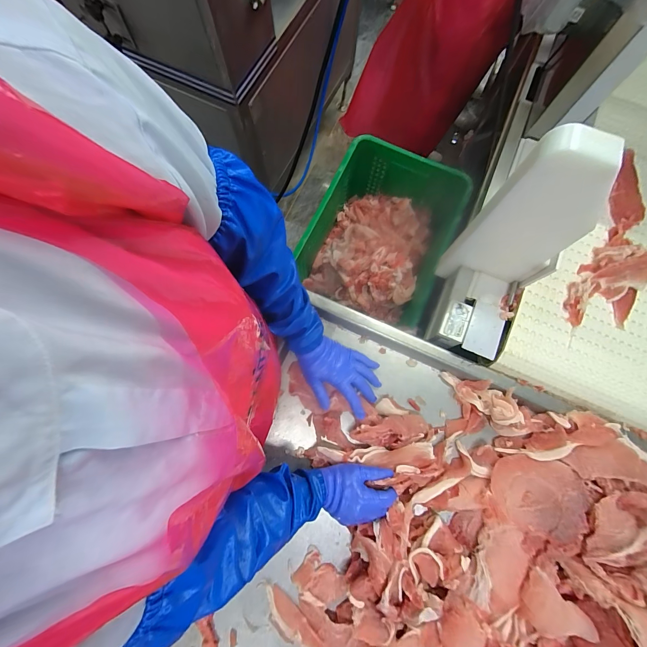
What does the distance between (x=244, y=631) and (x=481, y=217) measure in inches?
32.11

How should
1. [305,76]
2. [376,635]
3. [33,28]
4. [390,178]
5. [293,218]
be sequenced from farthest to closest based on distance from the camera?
1. [293,218]
2. [305,76]
3. [390,178]
4. [376,635]
5. [33,28]

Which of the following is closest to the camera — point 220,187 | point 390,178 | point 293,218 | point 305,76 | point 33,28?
point 33,28

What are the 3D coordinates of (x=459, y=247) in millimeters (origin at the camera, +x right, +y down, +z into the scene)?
(268, -150, 589)

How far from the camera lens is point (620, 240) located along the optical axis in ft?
2.029

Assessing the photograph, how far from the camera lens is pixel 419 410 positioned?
1.962 ft

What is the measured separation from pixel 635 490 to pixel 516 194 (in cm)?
54.3

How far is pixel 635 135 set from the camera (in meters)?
0.698

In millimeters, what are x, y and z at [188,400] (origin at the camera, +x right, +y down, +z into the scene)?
(-93, 53, 205)

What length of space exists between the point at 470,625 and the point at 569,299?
1.976 feet

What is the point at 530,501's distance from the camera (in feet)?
1.759

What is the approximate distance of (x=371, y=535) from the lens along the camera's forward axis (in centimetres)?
51.2

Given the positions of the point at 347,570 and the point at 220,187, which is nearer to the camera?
the point at 220,187

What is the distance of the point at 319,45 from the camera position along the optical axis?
1.067m

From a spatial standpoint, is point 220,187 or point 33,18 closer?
point 33,18

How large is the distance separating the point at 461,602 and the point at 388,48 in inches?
60.81

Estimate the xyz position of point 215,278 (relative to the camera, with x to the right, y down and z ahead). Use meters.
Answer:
(-0.084, -0.035, 0.232)

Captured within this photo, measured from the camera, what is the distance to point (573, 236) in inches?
18.29

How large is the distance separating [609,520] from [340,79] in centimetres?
189.4

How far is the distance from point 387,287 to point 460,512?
1.739ft

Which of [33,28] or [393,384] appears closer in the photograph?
[33,28]

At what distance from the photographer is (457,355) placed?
61.2 centimetres

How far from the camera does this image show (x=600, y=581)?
19.26 inches
